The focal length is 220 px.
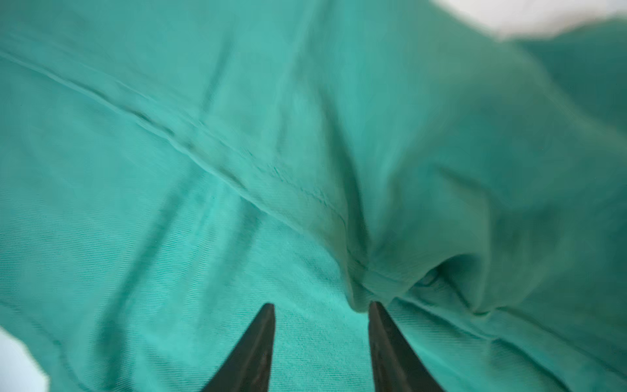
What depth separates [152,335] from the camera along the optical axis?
0.536ft

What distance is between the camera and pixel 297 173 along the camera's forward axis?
0.492 ft

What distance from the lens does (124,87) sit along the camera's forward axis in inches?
6.49

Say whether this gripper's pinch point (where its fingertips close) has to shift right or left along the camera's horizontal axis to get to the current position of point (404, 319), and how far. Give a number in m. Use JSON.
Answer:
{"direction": "right", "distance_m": 0.059}

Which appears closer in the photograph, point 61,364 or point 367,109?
point 367,109

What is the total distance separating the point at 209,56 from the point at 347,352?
0.221 metres

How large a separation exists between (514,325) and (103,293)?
0.290 meters

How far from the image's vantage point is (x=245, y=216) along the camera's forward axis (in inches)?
6.10

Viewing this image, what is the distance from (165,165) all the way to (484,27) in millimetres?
248

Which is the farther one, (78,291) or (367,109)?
(78,291)

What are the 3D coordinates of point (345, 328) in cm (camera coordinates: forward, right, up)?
(15.2, 1.8, -8.9)

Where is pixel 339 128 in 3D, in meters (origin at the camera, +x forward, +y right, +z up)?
(0.151, 0.014, 0.041)

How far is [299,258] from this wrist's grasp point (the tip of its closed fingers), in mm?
61

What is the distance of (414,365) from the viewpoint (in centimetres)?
6.2

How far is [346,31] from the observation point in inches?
5.86

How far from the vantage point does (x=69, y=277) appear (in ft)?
0.553

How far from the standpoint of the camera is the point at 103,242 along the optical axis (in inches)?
6.52

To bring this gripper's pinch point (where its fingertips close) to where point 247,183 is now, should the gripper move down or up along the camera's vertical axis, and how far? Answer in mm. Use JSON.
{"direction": "up", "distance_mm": 56}

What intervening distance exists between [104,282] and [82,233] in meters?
0.039

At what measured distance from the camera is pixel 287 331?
154mm

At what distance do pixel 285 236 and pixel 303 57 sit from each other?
117 millimetres

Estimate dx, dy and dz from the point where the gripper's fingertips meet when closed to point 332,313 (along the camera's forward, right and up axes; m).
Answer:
(0.058, 0.010, -0.029)

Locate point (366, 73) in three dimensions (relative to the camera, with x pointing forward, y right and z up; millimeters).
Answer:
(147, 31, 74)
